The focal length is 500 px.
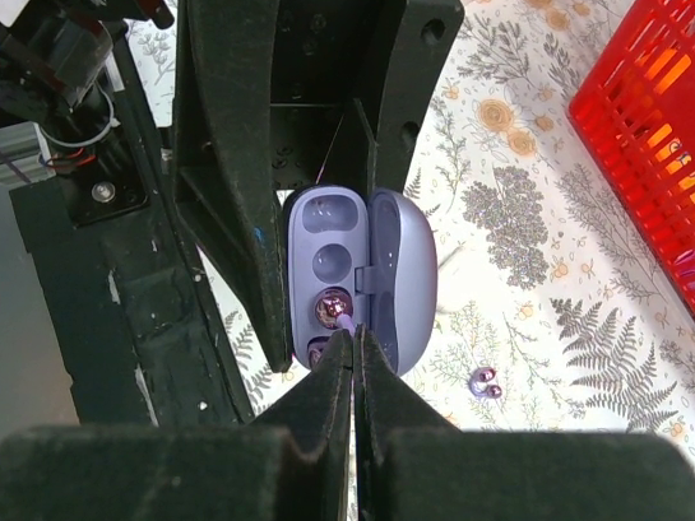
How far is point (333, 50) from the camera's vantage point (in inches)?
6.43

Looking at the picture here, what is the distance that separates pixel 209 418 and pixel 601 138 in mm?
464

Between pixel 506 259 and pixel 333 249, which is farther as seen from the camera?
pixel 506 259

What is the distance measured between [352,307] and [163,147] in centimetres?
36.6

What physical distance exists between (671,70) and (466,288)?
0.245 m

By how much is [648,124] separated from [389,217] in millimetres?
400

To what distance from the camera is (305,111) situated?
18.3cm

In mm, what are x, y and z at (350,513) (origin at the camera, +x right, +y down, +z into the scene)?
(0, 36, 71)

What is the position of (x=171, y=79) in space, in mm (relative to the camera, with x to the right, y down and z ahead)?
(-176, -181, 508)

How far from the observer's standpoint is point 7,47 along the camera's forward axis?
0.327 m

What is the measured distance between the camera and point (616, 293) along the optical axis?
0.491 m

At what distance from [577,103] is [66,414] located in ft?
1.837

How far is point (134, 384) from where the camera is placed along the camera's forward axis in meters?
0.419

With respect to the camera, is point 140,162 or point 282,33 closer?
point 282,33

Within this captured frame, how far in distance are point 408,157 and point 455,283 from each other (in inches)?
12.52

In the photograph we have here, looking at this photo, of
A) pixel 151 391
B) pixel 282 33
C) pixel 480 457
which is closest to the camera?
pixel 480 457

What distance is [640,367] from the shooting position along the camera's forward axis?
1.545 feet

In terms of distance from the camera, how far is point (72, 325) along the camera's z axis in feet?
1.401

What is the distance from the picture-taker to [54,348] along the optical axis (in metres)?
0.421

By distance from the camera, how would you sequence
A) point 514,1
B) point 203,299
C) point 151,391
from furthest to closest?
point 514,1 → point 203,299 → point 151,391

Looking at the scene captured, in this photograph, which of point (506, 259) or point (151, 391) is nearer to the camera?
point (151, 391)

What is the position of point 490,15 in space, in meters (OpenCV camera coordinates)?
(0.164, -0.280, 0.576)

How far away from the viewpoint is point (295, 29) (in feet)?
0.503
